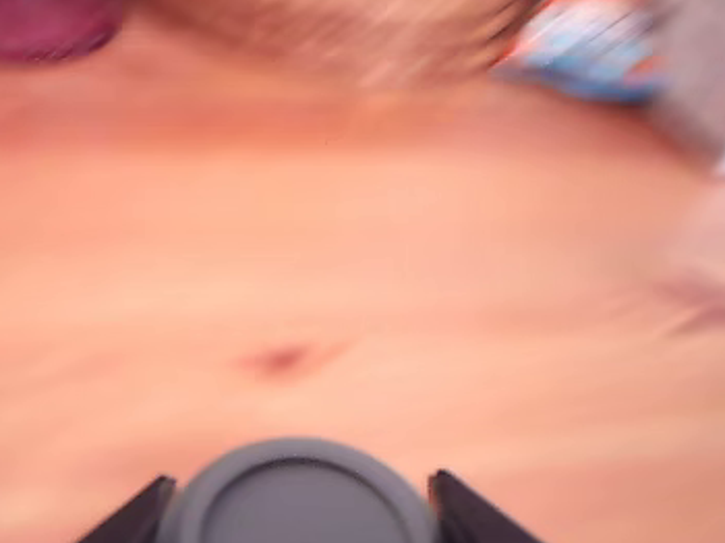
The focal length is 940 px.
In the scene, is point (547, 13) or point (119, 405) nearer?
point (119, 405)

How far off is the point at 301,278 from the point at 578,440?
0.300 feet

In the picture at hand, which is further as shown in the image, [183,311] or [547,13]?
[547,13]

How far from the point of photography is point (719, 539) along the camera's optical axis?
240mm

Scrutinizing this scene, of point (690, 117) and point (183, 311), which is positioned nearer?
point (183, 311)

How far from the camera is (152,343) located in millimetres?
248

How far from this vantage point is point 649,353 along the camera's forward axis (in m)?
0.295

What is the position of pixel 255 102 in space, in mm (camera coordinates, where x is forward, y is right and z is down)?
(369, -42, -67)

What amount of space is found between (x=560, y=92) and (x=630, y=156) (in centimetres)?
5.5

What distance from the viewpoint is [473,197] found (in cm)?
34.7

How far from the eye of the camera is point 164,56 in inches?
15.11

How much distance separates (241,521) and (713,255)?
11.26 inches

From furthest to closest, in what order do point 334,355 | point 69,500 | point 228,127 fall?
point 228,127 → point 334,355 → point 69,500

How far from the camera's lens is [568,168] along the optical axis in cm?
38.0

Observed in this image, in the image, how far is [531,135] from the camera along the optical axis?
15.62 inches

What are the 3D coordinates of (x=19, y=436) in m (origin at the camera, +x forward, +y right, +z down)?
(0.213, -0.080, 0.039)

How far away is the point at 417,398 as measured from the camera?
25.5cm

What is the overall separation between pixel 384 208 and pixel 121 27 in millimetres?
154

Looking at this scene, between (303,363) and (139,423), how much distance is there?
51mm

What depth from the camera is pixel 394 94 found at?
1.313 ft

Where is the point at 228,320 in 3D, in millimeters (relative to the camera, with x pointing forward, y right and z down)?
(263, -38, 14)

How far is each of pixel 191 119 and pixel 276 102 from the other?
0.040m

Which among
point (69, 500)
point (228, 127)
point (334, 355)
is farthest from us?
point (228, 127)
